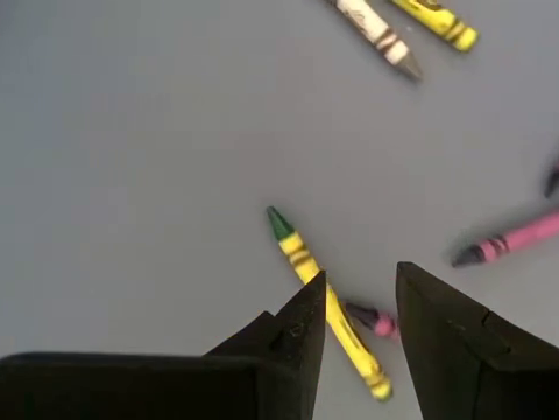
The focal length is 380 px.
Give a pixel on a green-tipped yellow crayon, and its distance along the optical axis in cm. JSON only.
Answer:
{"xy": [342, 328], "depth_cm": 14.7}

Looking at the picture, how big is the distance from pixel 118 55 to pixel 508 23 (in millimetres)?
155

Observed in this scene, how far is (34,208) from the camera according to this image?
145 millimetres

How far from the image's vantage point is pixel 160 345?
0.152m

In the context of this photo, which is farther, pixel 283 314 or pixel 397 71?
pixel 397 71

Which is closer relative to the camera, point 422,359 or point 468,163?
point 422,359

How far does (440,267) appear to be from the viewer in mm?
156

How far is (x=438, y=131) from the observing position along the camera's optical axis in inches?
5.95

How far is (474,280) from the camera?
0.519ft

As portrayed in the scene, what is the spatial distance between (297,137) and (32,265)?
0.109m

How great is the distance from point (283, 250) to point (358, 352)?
0.051 metres

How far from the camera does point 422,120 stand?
15.0 centimetres

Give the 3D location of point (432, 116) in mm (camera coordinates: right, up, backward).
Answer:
(63, 39, -150)

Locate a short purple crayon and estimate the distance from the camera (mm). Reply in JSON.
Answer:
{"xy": [372, 321], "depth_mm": 149}

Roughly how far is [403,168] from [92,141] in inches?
4.70

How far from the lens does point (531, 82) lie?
0.152m

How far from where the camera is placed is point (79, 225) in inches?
5.77

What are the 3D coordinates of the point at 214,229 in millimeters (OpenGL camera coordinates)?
(-25, -7, -149)
